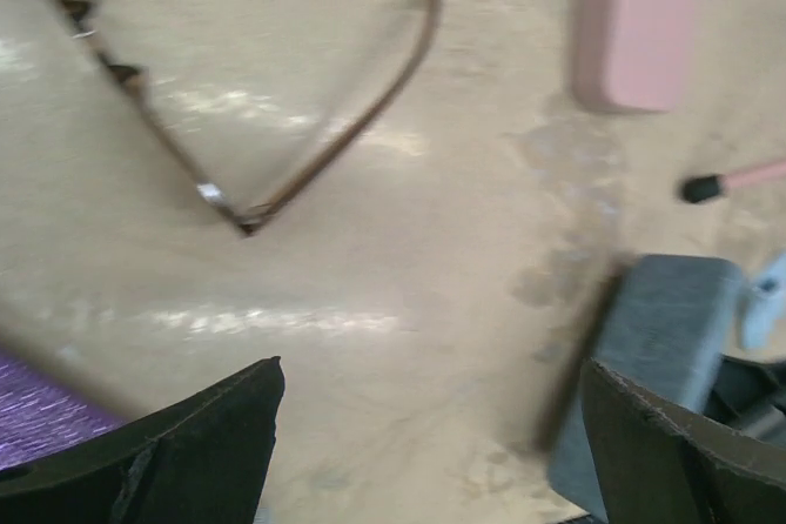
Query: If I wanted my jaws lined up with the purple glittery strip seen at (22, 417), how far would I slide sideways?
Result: Best guess: 13.5 centimetres left.
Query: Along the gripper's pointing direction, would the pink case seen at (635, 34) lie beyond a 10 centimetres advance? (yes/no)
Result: Yes
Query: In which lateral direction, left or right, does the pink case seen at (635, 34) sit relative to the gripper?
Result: Right, that's it.
